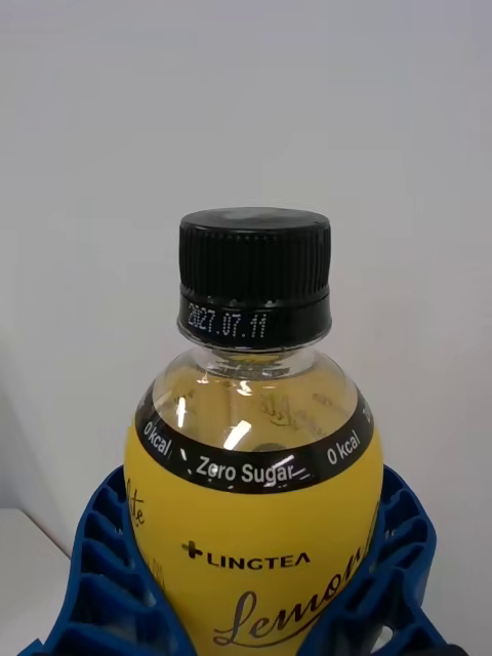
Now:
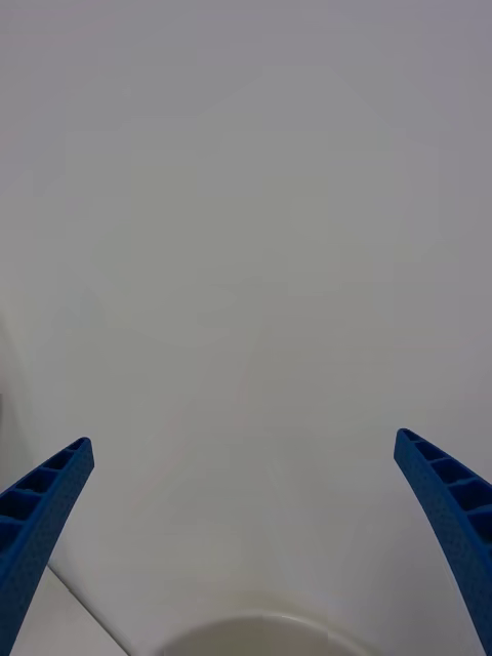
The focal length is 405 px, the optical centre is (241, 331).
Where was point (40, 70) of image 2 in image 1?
out of view
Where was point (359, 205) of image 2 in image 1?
[363, 133]
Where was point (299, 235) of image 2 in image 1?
[291, 177]
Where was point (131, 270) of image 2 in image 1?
[103, 231]
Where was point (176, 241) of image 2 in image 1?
[149, 194]
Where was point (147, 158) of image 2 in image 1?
[109, 95]
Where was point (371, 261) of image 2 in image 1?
[379, 205]
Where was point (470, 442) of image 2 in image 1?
out of view
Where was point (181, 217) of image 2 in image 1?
[153, 165]
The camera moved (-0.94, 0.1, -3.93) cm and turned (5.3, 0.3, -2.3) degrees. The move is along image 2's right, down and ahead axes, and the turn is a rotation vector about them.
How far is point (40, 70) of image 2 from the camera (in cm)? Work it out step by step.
In image 1: out of view, so can't triangulate
Depth: about 38.7 cm
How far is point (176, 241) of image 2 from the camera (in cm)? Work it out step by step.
In image 1: (149, 194)
Lens distortion: small
With the camera's turn undone = (149, 194) rotated by (-5.3, -0.3, 2.3) degrees = (154, 231)
Disparity in x = 154 - 176 = -22 px
Pixels from centre = 154 - 241 = -87 px
Depth = (focal length * move right - pixels from centre * move ahead) / disparity = (405 * (-0.94) - (-87) * (-3.93)) / (-22) = (-380.7 - 341.91) / (-22) = -722.61 / (-22) = 32.8 cm
